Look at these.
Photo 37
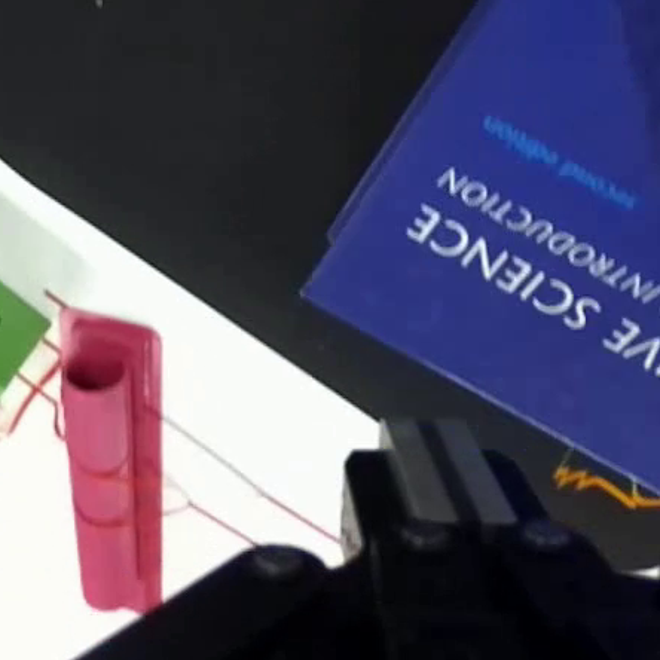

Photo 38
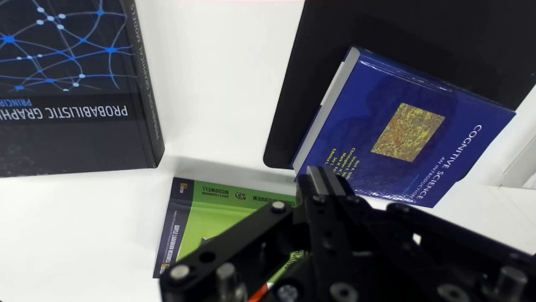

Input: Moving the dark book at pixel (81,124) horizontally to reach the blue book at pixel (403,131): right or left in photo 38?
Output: right
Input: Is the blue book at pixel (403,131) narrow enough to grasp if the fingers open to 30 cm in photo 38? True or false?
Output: true
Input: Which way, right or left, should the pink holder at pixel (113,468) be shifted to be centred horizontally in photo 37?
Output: right
